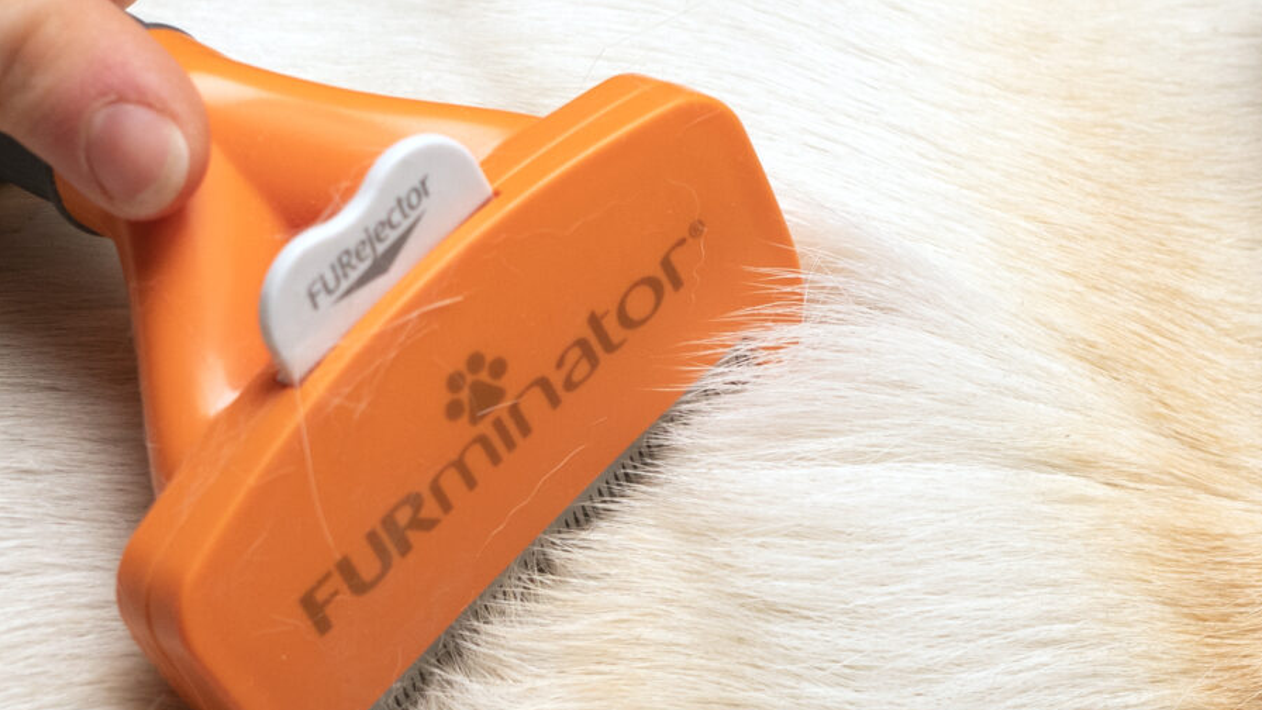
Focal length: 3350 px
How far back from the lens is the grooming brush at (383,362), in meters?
0.334 meters
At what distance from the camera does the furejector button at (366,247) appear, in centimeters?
33.3 centimeters
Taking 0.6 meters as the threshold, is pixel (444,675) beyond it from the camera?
nope
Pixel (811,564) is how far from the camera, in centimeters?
36.0 centimeters
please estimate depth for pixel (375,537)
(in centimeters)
33.7 centimeters
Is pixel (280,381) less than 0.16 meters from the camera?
nope
